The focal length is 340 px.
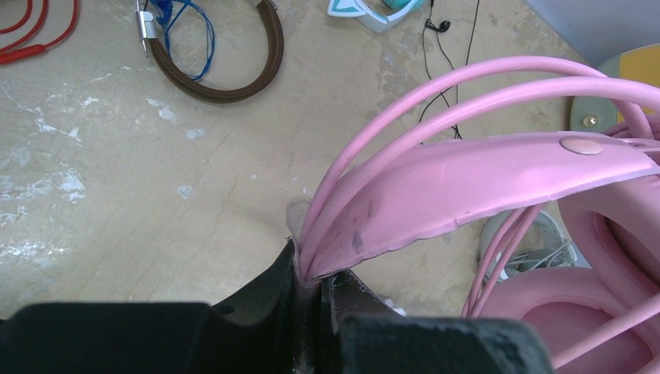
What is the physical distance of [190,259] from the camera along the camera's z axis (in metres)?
0.407

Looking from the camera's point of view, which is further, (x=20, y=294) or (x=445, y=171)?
(x=20, y=294)

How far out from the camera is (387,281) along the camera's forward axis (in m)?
0.532

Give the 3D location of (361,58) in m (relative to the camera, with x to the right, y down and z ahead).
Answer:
(0.038, -0.190, 0.482)

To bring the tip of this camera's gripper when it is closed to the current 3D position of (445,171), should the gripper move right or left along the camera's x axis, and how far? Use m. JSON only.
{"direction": "right", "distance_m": 0.041}

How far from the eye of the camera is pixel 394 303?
1.778 ft

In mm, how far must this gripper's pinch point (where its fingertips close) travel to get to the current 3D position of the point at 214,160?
303

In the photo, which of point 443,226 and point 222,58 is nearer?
point 443,226

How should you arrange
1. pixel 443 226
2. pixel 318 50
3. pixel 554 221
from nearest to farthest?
1. pixel 443 226
2. pixel 318 50
3. pixel 554 221

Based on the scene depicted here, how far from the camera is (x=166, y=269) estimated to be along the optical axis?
39.7 cm

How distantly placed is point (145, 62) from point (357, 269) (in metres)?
0.385

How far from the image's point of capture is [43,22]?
0.331 m

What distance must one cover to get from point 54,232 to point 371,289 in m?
0.408

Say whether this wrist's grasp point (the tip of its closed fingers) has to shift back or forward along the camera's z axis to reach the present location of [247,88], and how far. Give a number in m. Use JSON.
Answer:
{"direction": "forward", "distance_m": 0.244}

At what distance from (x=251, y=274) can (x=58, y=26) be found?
1.120 ft

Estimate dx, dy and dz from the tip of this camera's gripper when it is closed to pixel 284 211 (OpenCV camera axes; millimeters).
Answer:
(-61, 4, 304)

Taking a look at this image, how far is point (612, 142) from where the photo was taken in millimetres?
98

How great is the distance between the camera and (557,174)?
9.4cm

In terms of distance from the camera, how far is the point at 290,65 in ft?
1.444

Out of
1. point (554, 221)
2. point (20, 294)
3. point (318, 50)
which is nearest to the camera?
point (20, 294)

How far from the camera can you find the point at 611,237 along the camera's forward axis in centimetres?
13.6

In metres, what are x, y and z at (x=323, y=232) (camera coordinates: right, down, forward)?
(-0.004, 0.013, 0.105)

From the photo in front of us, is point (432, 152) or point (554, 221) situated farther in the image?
point (554, 221)

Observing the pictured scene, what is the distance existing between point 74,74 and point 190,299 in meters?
0.280

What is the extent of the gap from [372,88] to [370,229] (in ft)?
1.406

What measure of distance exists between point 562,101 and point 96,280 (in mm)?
843

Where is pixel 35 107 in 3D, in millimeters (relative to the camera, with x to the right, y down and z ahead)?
(-303, -83, 334)
